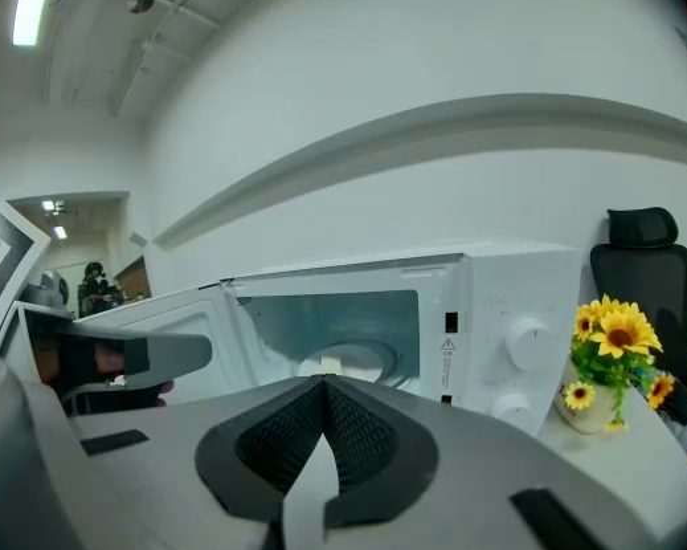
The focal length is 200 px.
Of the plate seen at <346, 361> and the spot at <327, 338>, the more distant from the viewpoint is the spot at <327, 338>.
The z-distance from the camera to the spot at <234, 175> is 0.99 metres.
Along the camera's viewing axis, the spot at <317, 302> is 0.55 metres out.
